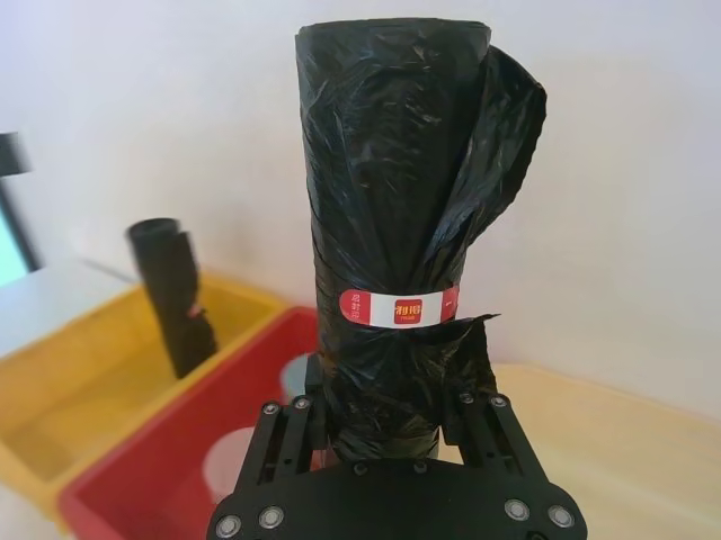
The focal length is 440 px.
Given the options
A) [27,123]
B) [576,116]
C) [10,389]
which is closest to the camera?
[576,116]

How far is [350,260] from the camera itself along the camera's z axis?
117mm

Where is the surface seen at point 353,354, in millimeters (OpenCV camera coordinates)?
(-3, 26, 134)

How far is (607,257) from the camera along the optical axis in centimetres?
32.9

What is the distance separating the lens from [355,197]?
106 mm

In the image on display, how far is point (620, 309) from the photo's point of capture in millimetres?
344

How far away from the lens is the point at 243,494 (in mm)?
106

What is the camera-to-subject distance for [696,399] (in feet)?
1.15

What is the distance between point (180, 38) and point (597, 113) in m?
0.41

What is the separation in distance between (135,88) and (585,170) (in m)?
0.51

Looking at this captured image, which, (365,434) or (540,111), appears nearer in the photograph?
(540,111)

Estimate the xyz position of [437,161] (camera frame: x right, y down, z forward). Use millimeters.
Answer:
(17, -24, 99)

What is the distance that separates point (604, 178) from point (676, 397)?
0.653ft

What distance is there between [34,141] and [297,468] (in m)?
0.81

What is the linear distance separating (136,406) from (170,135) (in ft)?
1.03

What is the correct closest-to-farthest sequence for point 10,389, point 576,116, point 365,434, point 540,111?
point 540,111
point 365,434
point 576,116
point 10,389

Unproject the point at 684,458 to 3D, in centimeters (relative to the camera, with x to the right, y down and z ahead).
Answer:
(24.8, 14.6, 33.8)

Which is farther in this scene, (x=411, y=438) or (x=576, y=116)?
(x=576, y=116)

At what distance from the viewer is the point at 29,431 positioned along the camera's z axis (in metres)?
0.42

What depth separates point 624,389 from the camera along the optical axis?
1.245 feet

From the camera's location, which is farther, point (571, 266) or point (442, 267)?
point (571, 266)

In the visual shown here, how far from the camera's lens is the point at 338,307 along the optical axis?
0.13 meters

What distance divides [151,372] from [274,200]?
0.23 m
